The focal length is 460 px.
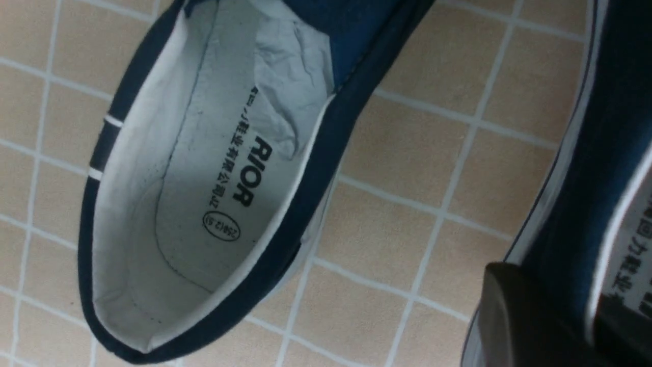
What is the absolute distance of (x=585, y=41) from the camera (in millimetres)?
169

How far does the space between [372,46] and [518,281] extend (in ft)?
0.248

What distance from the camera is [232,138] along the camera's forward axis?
18.3cm

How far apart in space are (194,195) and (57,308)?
0.390 feet

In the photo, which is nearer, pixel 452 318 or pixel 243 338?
pixel 452 318

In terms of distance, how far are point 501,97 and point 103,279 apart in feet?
0.508

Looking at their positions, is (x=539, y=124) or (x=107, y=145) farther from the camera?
(x=539, y=124)

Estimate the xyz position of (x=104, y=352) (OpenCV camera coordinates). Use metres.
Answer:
(-0.115, 0.086, 0.242)

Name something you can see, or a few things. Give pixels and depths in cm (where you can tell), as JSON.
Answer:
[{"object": "free navy slip-on", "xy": [326, 127], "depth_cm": 13.3}, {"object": "held navy slip-on", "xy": [586, 153]}]

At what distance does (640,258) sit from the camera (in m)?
0.163

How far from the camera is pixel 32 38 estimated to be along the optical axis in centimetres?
21.9

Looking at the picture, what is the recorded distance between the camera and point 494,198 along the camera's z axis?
185 mm

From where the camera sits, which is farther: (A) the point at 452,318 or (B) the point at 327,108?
(A) the point at 452,318

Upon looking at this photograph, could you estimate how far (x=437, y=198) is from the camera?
18.9 centimetres

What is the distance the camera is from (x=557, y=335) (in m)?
0.083

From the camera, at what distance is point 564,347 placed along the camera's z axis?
0.079m

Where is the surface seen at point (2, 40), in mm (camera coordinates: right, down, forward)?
(-157, -71, 223)

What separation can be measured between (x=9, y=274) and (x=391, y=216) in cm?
20.6
